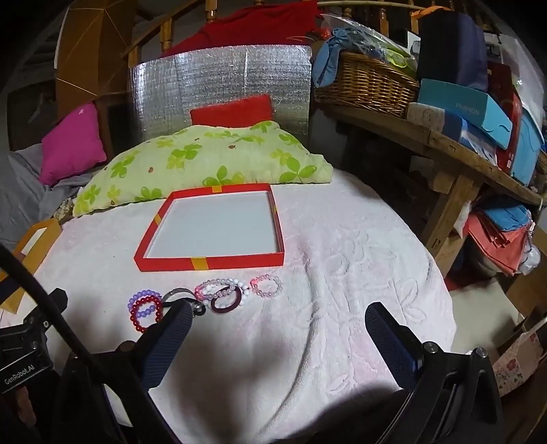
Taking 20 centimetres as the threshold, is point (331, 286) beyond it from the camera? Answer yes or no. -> Yes.
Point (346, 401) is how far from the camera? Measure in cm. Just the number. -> 19.6
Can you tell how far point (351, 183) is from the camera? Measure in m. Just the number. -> 0.647
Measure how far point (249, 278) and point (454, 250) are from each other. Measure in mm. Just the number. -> 897
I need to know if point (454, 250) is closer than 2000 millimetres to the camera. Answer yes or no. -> Yes.
